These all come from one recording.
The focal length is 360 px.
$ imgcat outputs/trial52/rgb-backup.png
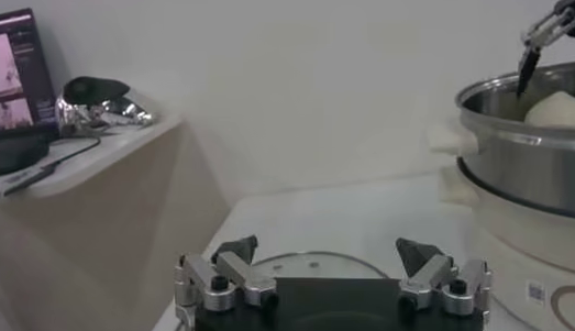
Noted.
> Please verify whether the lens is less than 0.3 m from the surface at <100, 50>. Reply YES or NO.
NO
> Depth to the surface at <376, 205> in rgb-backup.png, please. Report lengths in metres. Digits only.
0.659
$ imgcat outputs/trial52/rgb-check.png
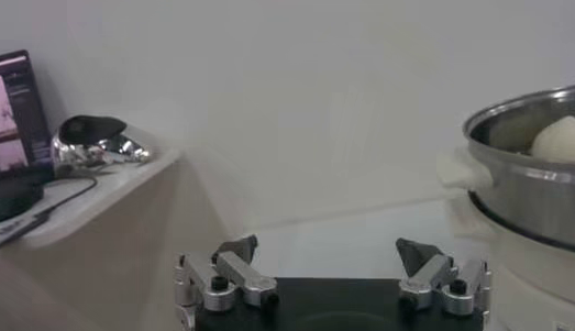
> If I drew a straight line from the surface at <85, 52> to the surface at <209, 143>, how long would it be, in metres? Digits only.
0.295
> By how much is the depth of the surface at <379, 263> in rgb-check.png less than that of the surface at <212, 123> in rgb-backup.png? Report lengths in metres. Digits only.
0.203
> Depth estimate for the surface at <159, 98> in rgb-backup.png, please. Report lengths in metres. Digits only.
0.765
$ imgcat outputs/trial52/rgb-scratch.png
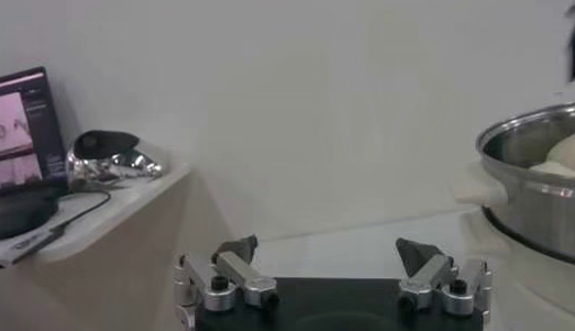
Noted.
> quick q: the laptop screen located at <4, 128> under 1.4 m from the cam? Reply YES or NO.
YES
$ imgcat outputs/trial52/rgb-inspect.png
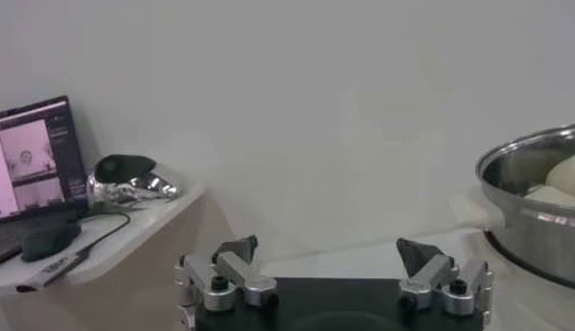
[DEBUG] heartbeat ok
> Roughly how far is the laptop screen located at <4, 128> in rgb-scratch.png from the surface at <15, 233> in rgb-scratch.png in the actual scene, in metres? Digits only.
0.336
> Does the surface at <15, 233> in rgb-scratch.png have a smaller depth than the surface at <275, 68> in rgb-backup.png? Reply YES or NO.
YES
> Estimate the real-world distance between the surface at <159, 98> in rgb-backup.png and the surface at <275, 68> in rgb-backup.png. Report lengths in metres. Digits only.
0.252
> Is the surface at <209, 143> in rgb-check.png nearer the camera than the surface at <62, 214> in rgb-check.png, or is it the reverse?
surface at <62, 214> in rgb-check.png
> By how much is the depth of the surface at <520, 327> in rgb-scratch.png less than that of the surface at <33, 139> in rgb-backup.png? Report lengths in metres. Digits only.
0.361
